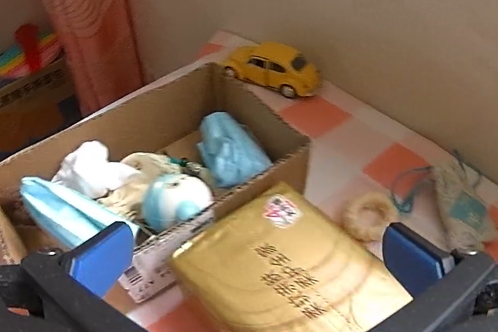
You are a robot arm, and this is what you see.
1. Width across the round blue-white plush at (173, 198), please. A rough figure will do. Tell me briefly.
Close to 50 millimeters.
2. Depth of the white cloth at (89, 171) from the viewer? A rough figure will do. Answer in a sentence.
I'd estimate 288 millimeters.
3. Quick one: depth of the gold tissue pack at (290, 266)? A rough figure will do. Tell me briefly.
224 millimeters from the camera.
